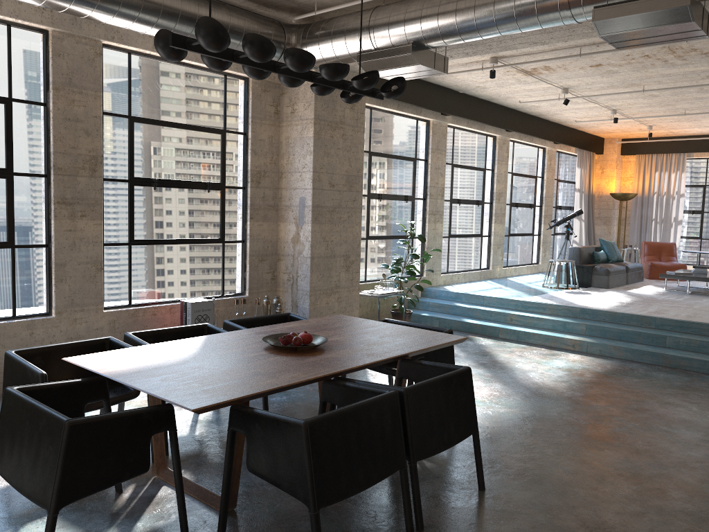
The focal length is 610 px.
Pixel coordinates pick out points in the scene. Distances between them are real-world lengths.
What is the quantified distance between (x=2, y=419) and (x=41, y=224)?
2.92 m

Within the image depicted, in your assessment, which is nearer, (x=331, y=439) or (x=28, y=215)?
(x=331, y=439)

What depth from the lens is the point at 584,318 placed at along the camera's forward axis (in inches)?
326

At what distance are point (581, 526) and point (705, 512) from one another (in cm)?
81

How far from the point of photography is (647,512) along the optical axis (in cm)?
350

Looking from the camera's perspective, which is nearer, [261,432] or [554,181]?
[261,432]

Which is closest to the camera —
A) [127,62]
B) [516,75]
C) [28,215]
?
[28,215]

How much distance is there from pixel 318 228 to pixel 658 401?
398 centimetres

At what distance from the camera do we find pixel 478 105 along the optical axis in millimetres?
10499

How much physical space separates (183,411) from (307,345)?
1.55 m

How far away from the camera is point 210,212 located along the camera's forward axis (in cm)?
686

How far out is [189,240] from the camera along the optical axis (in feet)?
21.9

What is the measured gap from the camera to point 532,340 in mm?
8051

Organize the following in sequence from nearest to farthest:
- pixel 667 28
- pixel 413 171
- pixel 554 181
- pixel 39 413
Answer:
pixel 39 413, pixel 667 28, pixel 413 171, pixel 554 181

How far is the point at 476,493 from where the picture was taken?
368 cm

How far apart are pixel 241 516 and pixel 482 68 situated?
660cm

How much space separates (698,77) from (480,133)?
361 centimetres

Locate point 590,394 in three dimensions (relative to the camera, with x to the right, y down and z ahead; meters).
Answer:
(2.24, 1.22, 5.82)

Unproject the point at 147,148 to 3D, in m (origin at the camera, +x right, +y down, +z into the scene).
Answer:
(-2.10, -1.19, 6.21)

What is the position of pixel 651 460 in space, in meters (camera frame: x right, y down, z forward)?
(2.06, 1.35, 4.26)

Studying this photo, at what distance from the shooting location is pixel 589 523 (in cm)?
336

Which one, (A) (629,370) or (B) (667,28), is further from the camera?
(A) (629,370)

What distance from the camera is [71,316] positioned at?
18.7ft
